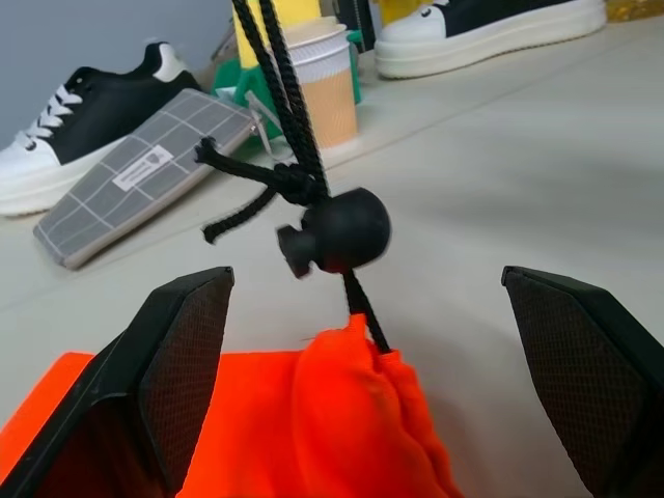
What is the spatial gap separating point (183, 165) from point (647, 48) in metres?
0.46

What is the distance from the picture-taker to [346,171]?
1.080 feet

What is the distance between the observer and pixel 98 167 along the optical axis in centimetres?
38.3

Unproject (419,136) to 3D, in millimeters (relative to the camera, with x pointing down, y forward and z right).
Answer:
(-99, 351, 79)

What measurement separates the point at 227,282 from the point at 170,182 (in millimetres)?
281

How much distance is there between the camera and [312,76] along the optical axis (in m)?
0.34

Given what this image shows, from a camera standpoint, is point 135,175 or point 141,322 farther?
point 135,175

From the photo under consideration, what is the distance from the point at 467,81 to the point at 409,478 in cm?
44.7

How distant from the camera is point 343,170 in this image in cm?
33.2

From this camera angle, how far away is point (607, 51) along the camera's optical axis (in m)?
0.42

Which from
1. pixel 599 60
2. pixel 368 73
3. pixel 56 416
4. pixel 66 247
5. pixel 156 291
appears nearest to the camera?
pixel 56 416

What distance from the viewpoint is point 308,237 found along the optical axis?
9.3cm

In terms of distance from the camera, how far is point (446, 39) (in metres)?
0.47

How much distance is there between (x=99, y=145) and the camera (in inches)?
17.80

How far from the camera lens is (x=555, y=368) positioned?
0.263 ft

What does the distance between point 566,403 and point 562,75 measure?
415 millimetres

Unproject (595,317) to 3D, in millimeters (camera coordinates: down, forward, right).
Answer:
(12, 70, 46)

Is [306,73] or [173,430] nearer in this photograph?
[173,430]

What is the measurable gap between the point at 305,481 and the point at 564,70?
0.45 m

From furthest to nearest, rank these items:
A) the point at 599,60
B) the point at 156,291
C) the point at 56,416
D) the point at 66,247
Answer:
the point at 599,60
the point at 66,247
the point at 156,291
the point at 56,416

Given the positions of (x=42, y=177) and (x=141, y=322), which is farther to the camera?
(x=42, y=177)

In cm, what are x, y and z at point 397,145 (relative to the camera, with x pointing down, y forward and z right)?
(-9.0, 34.6, 5.9)

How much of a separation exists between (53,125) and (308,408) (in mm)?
484
